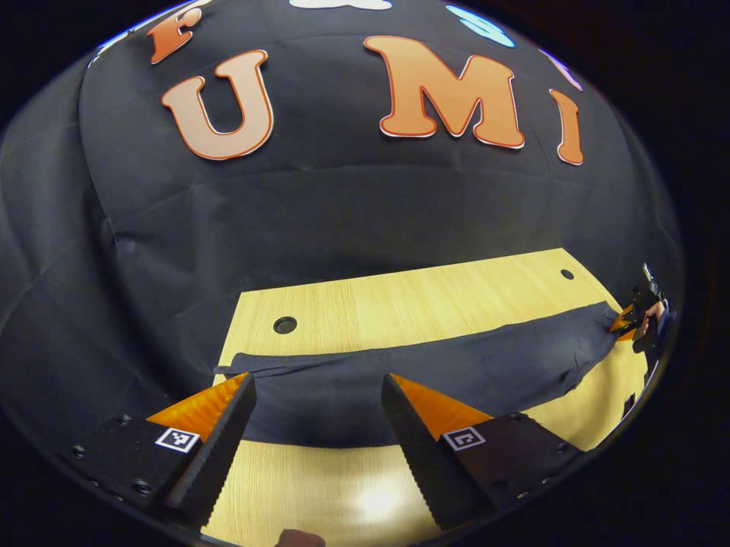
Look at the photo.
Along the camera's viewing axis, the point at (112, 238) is 35.4 cm out.
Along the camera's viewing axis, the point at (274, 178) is 41.7 cm out.
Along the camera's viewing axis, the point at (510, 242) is 58.4 cm out.
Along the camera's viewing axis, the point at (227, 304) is 59.5 cm out.
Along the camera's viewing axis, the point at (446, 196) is 48.1 cm out.
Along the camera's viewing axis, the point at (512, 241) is 58.0 cm out.
